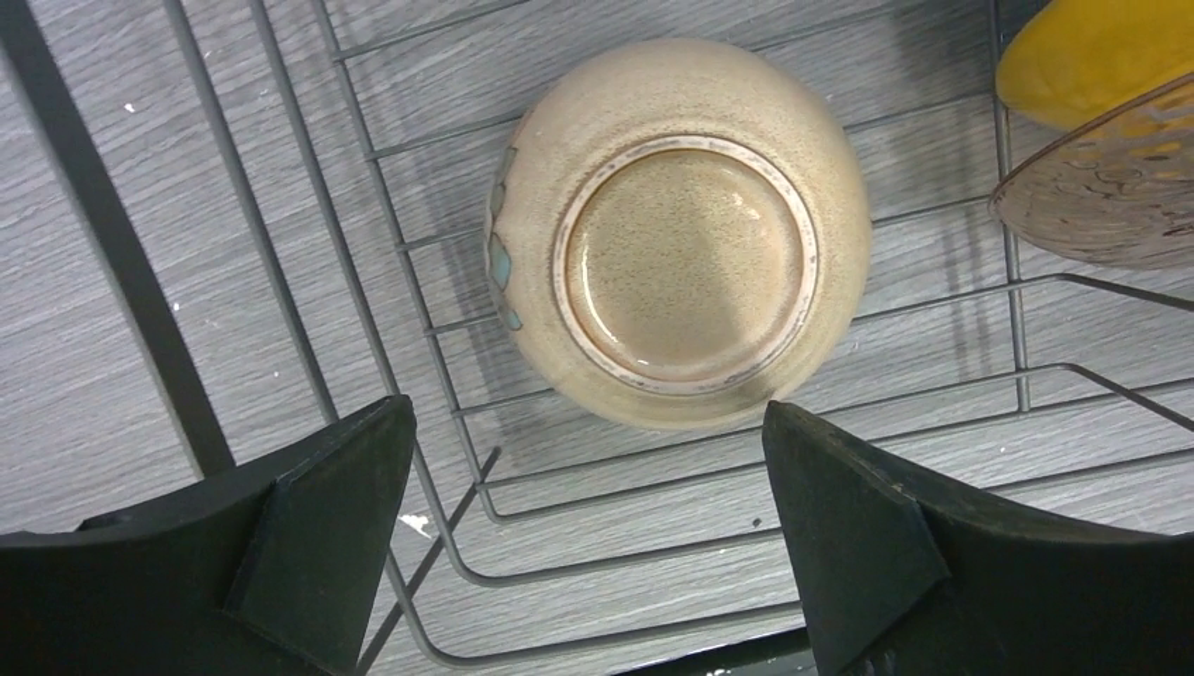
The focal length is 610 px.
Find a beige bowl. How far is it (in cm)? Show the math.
Position in the image: (677, 226)
Opposite edges: (677, 40), (677, 427)
Size in pixels = 427 - 40 = 387 px
Real size ~ 8.9 cm
Depth = focal length * real size / size in pixels = 610 * 8.9 / 387 = 14.0 cm
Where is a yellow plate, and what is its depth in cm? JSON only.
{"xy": [1096, 49], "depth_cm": 12.3}
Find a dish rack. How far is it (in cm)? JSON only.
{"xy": [35, 76], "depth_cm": 10.8}
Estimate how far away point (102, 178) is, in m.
0.114
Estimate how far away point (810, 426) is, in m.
0.122
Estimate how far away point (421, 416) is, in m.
0.243
